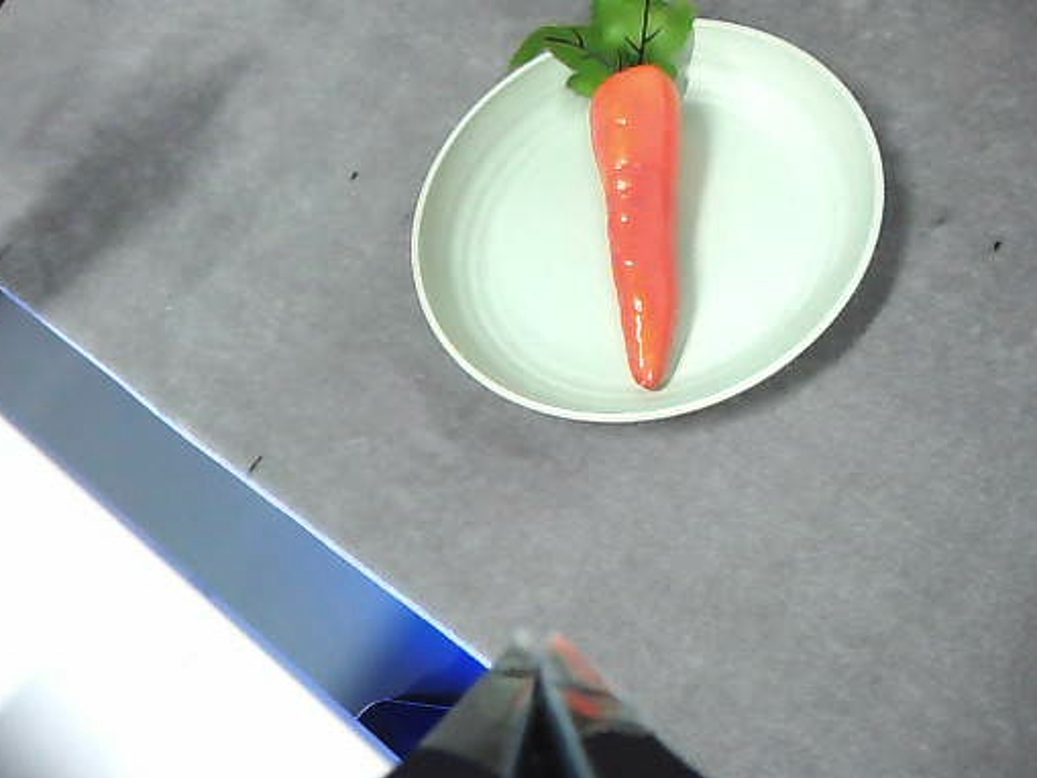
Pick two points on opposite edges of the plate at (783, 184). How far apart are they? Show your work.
Actual size ≈ 19.7 cm
Opposite edges: (416, 277), (881, 175)
Size in the image = √((881 - 416)² + (277 - 175)²) = 476 px
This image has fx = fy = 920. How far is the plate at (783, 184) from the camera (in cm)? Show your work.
Distance = focal length · actual size / size in the image = 920 · 19.7 / 476 = 38.1 cm
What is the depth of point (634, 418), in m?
0.36
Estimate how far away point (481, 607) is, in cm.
37.2
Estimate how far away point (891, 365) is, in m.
0.36
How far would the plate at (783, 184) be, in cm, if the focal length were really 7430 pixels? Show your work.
Distance = focal length · actual size / size in the image = 7430 · 19.7 / 476 = 307.5 cm
